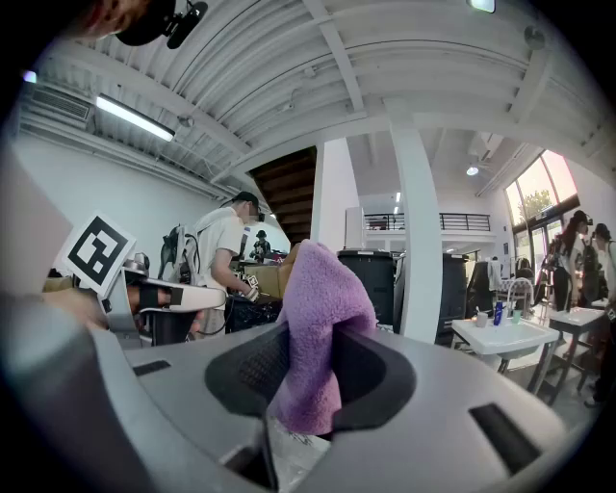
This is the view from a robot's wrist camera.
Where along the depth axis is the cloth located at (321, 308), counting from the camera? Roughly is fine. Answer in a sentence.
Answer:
That's 0.1 m.
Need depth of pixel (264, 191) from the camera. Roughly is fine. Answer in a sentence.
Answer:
That's 2.6 m.
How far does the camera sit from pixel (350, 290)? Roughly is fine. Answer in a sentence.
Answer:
I'd estimate 0.1 m.
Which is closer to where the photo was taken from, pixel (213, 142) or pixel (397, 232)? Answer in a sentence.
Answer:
That would be pixel (213, 142).
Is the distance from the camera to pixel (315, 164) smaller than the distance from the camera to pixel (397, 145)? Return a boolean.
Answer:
false
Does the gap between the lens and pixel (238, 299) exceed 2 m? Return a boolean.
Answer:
false
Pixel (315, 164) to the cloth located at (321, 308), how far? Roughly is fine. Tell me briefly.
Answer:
Around 2.3 m.
